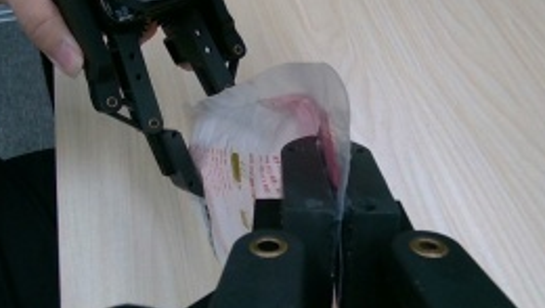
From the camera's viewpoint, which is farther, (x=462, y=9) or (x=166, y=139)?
(x=462, y=9)

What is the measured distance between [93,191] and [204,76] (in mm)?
138

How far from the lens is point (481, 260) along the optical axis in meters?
0.308

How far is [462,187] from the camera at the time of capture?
0.337 m

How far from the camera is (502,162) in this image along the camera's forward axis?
34.7cm

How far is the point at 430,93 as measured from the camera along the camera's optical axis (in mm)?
379

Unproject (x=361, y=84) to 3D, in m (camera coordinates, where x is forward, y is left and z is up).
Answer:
(0.382, -0.075, 0.058)

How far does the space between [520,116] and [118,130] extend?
32.5 cm

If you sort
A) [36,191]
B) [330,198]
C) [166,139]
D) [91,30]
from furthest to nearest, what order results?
1. [36,191]
2. [166,139]
3. [91,30]
4. [330,198]

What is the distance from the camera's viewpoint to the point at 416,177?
1.115ft

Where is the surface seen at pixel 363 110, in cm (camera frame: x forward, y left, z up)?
(36.9, -7.5, 3.6)

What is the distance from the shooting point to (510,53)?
0.403 metres

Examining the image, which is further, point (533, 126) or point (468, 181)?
point (533, 126)

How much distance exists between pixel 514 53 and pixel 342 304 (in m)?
0.398

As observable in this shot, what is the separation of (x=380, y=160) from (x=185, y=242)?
0.512ft

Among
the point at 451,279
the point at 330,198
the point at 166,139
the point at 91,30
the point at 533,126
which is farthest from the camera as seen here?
the point at 533,126

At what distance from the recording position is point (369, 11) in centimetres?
42.5

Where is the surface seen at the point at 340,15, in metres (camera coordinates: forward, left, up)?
(0.422, -0.064, 0.129)

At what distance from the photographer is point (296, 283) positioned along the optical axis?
6.5cm

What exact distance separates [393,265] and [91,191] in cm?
29.8

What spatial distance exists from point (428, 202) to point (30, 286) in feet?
1.060

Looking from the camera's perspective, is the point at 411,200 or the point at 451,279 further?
the point at 411,200

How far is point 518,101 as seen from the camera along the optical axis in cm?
37.7
